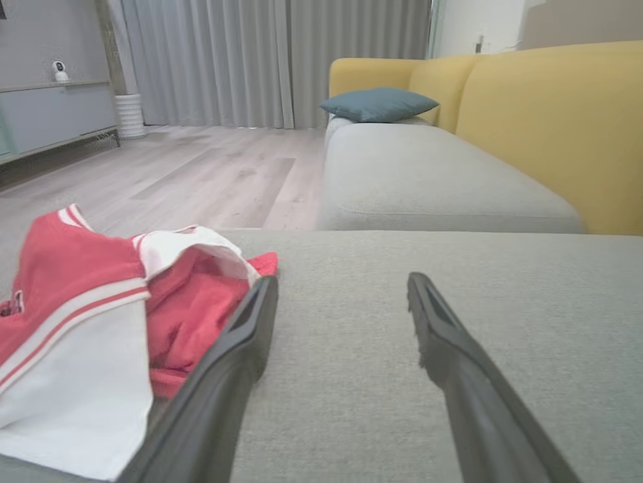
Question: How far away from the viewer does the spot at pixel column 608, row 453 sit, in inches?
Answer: 7.2 inches

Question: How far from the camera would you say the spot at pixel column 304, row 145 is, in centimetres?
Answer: 288.4 centimetres

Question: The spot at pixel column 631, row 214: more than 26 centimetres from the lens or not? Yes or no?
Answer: Yes

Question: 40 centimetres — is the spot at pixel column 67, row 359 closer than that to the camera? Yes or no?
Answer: Yes

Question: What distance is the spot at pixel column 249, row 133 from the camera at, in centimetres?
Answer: 339.6 centimetres

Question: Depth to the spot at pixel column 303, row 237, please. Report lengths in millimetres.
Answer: 475 millimetres

